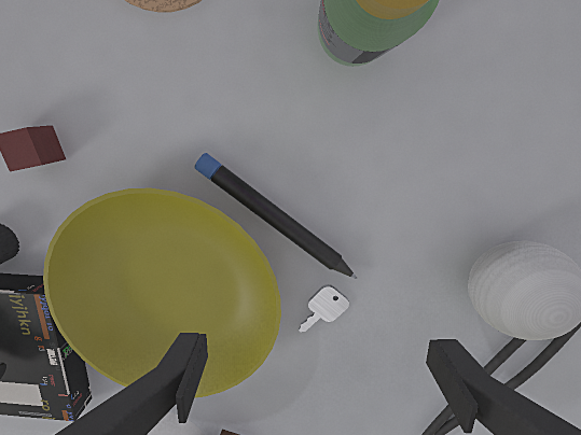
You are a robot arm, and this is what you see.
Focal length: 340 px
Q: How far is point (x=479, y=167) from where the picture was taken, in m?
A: Roughly 0.211 m from the viewpoint.
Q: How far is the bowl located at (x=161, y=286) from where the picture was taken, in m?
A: Roughly 0.240 m from the viewpoint.
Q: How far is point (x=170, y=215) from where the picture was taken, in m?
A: Roughly 0.216 m from the viewpoint.
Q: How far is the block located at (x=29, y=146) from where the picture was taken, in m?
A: Roughly 0.192 m from the viewpoint.
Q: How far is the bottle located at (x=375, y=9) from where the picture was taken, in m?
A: Roughly 0.109 m from the viewpoint.
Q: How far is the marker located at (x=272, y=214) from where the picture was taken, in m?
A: Roughly 0.211 m from the viewpoint.
